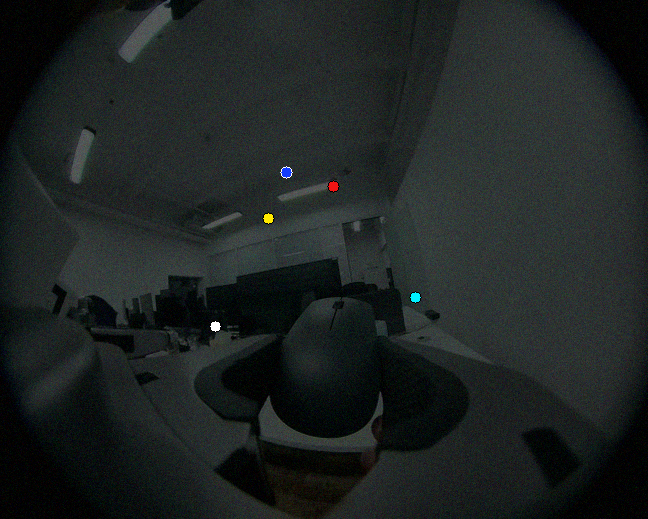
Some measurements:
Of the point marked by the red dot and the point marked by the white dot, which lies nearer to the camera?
point marked by the white dot
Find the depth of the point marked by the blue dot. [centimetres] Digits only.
356
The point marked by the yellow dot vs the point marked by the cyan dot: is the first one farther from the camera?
Yes.
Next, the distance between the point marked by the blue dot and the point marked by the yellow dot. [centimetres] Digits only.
135
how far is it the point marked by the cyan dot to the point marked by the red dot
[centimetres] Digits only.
269
